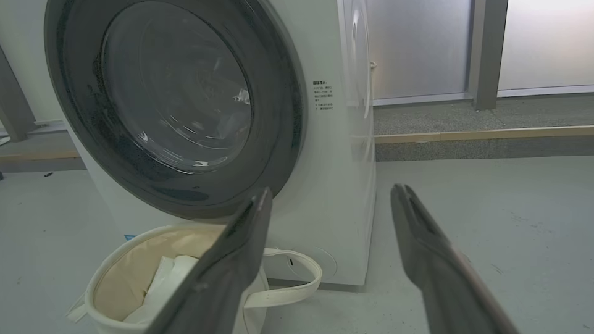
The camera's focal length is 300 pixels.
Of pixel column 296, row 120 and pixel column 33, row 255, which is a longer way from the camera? Pixel column 33, row 255
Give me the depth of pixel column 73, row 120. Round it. 24 inches
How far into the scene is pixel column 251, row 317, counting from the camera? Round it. 22 inches
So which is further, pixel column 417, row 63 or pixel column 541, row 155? Pixel column 417, row 63
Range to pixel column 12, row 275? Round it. 40 inches
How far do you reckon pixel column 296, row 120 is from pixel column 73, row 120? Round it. 18 inches
